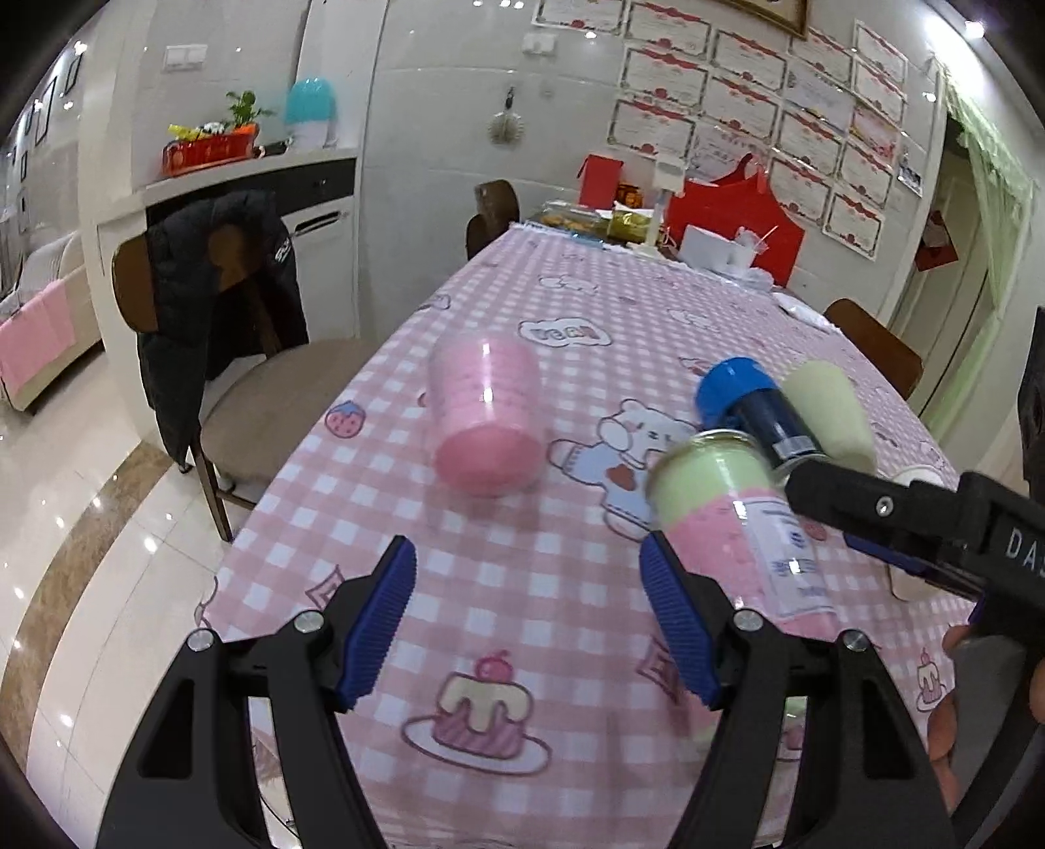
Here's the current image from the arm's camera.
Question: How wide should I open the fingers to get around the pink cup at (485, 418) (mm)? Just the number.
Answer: 54

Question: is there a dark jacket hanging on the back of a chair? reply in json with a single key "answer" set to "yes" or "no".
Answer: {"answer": "yes"}

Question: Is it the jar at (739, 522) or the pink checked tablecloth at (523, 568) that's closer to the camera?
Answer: jar

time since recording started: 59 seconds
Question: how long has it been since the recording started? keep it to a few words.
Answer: 59 seconds

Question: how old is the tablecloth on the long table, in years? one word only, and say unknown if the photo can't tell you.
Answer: unknown

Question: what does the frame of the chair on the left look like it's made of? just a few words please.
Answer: brown wood

